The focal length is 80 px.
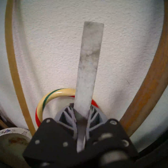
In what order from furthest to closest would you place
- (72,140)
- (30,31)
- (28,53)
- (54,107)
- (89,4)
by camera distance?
(54,107) → (28,53) → (30,31) → (89,4) → (72,140)

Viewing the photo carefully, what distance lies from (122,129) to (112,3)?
19.7 cm

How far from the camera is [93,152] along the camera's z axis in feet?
0.157

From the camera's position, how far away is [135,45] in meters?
0.151

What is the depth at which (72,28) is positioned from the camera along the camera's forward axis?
159 millimetres

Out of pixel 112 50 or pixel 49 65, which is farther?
pixel 49 65

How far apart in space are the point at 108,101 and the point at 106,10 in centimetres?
20.8

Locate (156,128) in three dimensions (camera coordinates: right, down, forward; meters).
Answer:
(0.244, 0.148, 0.230)

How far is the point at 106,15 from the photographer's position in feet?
0.448

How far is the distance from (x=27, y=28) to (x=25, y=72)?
0.131m

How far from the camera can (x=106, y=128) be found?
7.0 cm

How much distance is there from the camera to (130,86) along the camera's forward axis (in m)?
0.192

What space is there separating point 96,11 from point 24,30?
18.2 centimetres

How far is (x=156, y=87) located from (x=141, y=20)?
12.8 cm

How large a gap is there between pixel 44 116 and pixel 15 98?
15.2 centimetres

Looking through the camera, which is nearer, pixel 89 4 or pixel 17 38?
pixel 89 4

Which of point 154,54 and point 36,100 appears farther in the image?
point 36,100

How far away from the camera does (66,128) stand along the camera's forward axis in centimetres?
7.3

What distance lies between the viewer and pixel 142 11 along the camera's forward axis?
4.60 inches

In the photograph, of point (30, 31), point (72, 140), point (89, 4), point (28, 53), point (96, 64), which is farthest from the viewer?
point (28, 53)

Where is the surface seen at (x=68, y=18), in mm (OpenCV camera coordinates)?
(-31, -135, 151)

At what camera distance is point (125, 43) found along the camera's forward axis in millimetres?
153

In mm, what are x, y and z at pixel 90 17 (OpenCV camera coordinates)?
(14, -128, 144)
